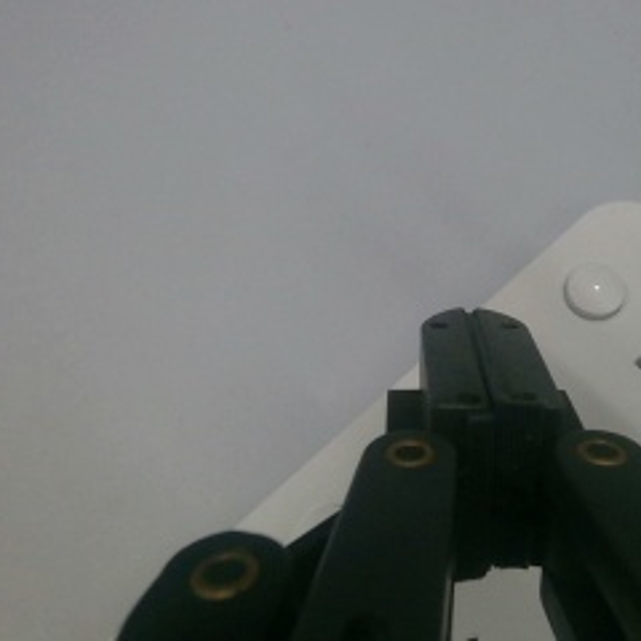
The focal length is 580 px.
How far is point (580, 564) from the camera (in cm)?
6.0
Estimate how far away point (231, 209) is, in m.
0.19
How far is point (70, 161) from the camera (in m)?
0.20
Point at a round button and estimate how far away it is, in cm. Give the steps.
Location: (596, 287)
Edge pixels: (564, 292), (626, 292)
Apparent span = 626 - 564 = 62 px
True span ≈ 1.5 cm
Depth = focal length · true span / apparent span = 580 · 1.5 / 62 = 14.0 cm
